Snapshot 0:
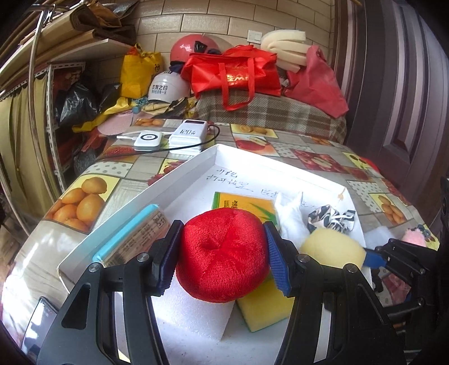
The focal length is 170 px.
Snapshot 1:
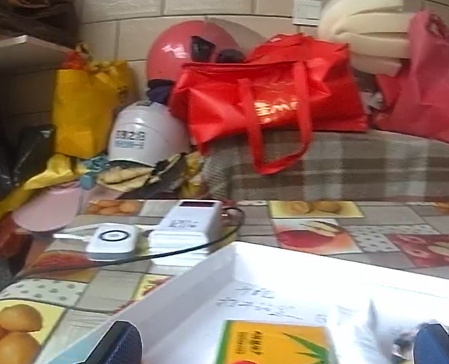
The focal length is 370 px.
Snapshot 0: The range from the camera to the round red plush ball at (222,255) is 91 mm.
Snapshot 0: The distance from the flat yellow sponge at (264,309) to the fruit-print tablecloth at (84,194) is 271 mm.
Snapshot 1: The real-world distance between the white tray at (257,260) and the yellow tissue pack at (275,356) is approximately 154 mm.
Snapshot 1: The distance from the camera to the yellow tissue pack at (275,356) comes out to 213 mm.
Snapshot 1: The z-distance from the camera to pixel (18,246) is 847 mm.
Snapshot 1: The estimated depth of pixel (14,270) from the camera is 836 mm.
